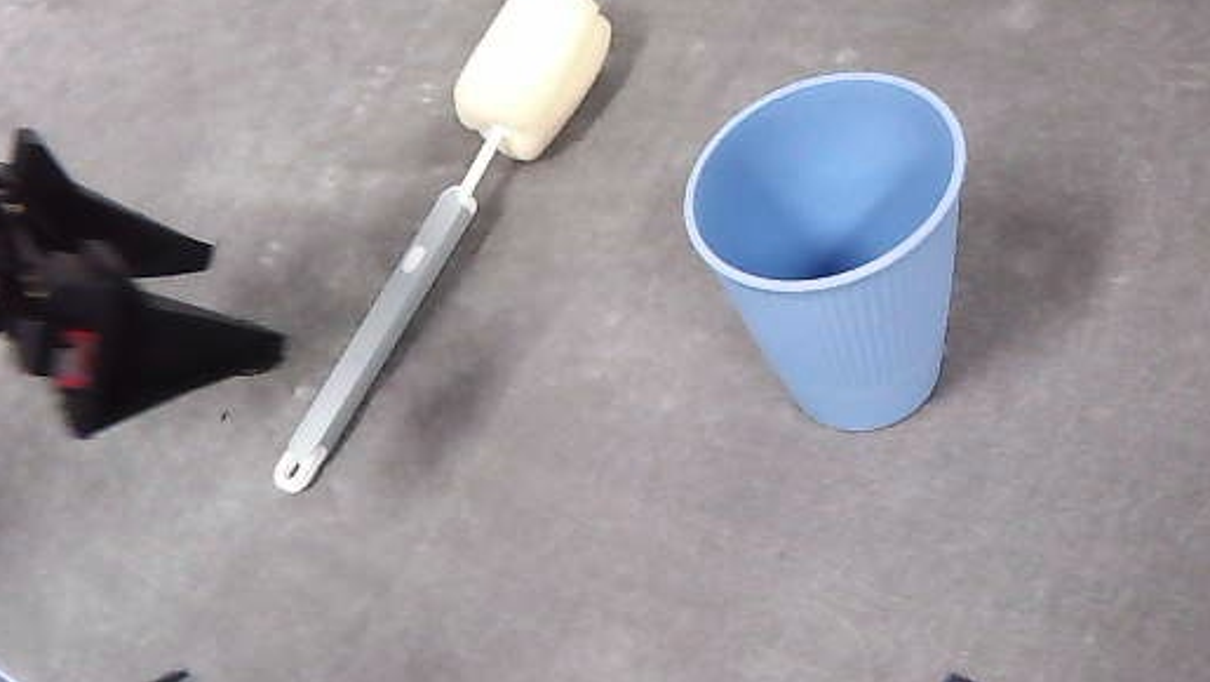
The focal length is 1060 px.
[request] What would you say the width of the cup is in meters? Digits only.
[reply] 0.079
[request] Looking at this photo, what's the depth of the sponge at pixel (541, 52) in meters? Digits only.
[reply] 0.485
